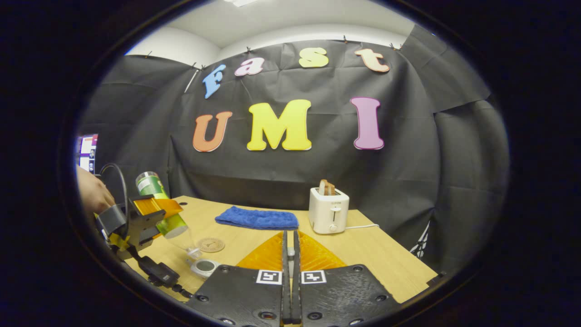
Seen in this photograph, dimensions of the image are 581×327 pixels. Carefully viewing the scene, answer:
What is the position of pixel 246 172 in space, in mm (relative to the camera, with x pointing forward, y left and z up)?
(734, 231, -36)

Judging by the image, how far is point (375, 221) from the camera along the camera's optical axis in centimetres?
58.9

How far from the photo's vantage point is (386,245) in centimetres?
31.1

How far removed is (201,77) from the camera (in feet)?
3.006

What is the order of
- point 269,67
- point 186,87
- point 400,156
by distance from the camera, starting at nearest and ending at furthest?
point 400,156 < point 269,67 < point 186,87

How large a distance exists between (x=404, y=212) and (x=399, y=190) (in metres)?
0.136

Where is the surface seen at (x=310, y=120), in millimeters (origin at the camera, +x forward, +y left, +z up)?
(674, -92, 253)

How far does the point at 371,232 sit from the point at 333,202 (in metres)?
0.209

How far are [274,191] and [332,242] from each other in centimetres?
40.0

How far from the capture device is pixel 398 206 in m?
0.546

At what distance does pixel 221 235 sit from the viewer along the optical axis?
16.52 inches

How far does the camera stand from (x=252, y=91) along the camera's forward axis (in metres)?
0.775

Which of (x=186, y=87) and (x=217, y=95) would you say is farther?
(x=186, y=87)

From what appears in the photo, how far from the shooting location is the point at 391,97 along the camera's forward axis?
1.790 ft

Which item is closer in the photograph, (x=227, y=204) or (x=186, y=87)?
(x=227, y=204)

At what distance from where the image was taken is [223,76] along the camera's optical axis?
850 mm

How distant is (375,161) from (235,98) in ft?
2.960

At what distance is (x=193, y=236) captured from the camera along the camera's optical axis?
0.369 metres

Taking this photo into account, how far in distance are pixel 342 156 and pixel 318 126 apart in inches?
7.62

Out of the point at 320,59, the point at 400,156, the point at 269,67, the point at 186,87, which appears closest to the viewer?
the point at 400,156

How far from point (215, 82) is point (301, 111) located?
2.652ft

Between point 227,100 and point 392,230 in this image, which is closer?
point 392,230

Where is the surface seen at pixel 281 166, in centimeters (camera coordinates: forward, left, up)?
(69.9, 4.6, -0.1)
